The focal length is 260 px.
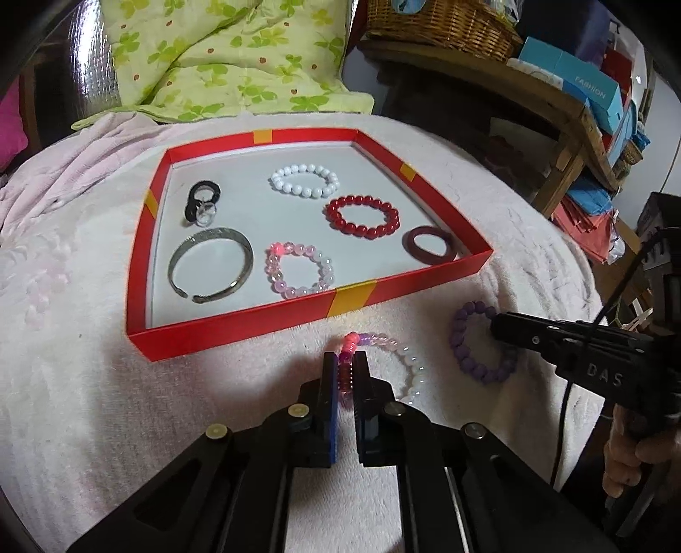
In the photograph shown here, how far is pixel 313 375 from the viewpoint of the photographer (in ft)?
0.447

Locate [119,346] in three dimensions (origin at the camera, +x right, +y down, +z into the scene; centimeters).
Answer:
(-14.5, 3.6, 12.3)

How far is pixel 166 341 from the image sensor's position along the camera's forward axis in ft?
0.367

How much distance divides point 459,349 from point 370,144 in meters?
0.284

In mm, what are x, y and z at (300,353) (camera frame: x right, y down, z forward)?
(-22, 34, 143)

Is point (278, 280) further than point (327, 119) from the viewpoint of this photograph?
No

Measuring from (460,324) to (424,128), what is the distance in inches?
40.60

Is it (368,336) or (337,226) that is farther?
(337,226)

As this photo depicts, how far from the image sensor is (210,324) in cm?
11.6

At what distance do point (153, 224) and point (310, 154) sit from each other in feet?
0.682

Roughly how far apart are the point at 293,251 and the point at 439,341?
0.119 m

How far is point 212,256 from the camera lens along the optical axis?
0.557 ft

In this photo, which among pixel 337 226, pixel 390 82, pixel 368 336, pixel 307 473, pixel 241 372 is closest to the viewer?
pixel 307 473

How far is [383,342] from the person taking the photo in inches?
6.08

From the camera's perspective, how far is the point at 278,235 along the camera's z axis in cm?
19.3

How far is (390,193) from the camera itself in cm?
26.5

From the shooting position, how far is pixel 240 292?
0.514ft

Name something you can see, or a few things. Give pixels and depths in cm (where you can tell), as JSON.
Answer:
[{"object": "silver cuff", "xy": [211, 266], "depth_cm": 16.5}, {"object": "purple bead bracelet", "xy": [464, 340]}, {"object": "white bead bracelet", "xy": [304, 181]}, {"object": "red tray", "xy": [238, 336], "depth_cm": 13.5}, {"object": "red bead bracelet", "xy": [362, 215]}, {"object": "dark maroon bangle", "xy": [430, 247]}]
